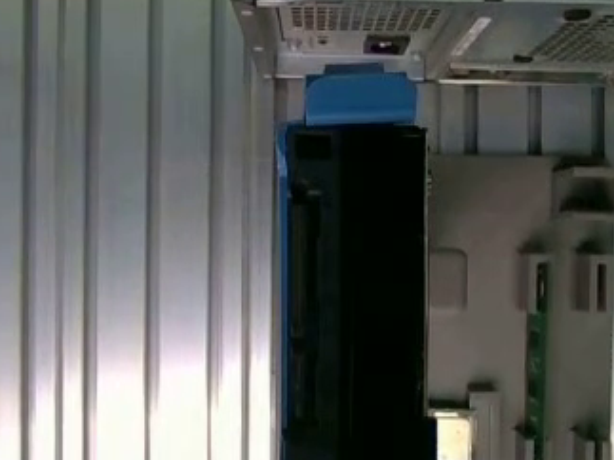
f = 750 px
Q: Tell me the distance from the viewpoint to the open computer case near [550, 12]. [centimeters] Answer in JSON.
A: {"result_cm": 31.3}
